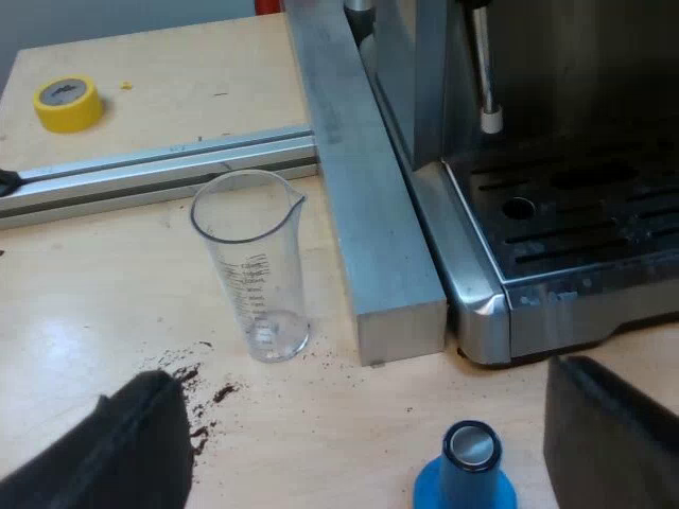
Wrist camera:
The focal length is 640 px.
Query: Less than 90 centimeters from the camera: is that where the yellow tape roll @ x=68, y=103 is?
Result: yes
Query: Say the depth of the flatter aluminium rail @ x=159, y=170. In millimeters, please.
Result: about 482 millimeters
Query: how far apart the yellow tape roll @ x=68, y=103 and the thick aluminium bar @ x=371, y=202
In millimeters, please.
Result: about 309 millimeters
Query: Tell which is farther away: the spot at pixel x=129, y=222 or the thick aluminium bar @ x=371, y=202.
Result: the spot at pixel x=129, y=222
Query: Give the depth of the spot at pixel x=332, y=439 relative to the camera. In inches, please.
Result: about 14.0 inches
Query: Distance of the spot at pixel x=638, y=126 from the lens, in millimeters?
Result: about 429 millimeters
